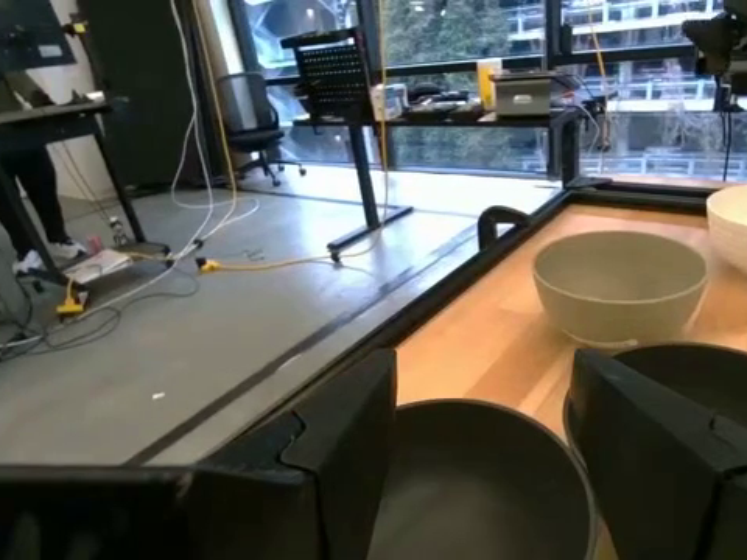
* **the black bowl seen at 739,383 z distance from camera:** 33.0 centimeters
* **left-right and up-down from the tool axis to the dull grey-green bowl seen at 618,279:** right by 16.7 centimeters, then down by 11.3 centimeters
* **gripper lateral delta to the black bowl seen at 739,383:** right by 18.6 centimeters
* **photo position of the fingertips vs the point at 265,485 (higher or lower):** higher
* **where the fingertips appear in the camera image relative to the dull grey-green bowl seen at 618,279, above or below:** below
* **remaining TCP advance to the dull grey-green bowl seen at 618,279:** 38.5 centimeters
